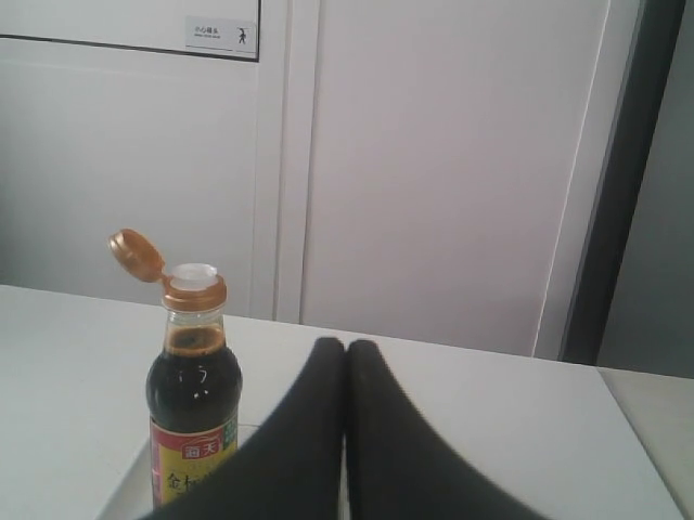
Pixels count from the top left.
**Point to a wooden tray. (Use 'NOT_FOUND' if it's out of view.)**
NOT_FOUND

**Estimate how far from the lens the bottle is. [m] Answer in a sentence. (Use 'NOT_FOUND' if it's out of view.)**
By my estimate, the bottle is 0.362 m from the camera.

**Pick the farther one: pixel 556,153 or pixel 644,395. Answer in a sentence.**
Of pixel 556,153 and pixel 644,395, the more distant from the viewpoint is pixel 556,153.

